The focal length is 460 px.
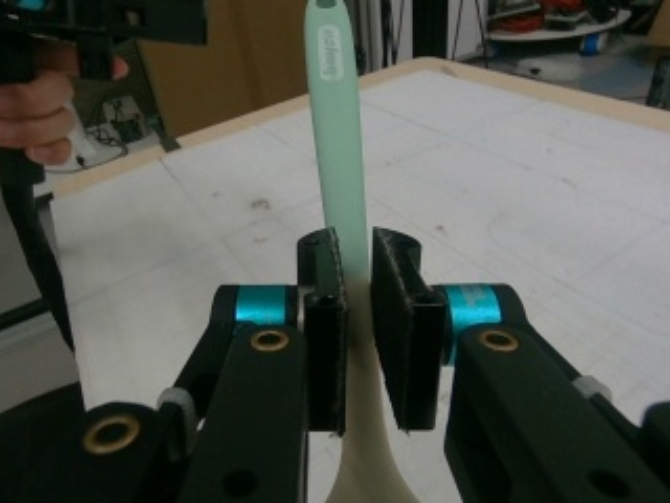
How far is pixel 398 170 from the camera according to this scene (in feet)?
1.378

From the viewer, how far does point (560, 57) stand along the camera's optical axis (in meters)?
2.649

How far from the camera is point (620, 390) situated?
0.222m

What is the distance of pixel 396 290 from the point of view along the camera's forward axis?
82mm

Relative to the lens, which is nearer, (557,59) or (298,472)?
(298,472)

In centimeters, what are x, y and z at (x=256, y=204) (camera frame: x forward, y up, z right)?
(40.2, 4.2, -7.1)

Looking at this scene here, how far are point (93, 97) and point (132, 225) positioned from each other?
7.098ft

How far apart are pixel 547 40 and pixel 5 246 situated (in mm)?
3139

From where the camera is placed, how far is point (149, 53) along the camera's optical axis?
1690 millimetres

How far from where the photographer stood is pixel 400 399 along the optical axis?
0.259 ft

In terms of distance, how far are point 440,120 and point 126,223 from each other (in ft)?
1.107

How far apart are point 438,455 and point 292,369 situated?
16.9 cm

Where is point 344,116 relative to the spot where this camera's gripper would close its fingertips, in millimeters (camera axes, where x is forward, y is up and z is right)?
(-6, 38, 0)

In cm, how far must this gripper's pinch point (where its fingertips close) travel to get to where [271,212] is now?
28.2

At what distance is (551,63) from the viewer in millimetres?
2584

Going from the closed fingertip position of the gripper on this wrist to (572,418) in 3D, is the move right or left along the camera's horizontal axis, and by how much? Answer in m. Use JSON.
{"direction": "right", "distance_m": 0.026}

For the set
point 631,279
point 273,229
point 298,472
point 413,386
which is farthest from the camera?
point 273,229

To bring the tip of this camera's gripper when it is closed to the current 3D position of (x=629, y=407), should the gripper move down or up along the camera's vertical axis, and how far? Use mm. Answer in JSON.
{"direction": "down", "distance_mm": 65}

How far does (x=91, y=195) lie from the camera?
1.499 feet

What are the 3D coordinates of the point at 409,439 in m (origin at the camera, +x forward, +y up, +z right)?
(0.212, -0.087, 0.034)

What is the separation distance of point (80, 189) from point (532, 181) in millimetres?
444

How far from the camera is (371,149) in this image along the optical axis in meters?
0.461

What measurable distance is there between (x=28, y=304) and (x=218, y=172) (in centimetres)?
117.5

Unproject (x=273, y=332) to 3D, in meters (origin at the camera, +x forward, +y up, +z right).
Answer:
(0.070, -0.012, -0.010)

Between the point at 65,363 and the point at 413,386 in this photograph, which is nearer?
the point at 413,386

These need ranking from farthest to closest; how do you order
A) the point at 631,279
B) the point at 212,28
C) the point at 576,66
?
the point at 576,66, the point at 212,28, the point at 631,279

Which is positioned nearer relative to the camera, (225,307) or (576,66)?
(225,307)
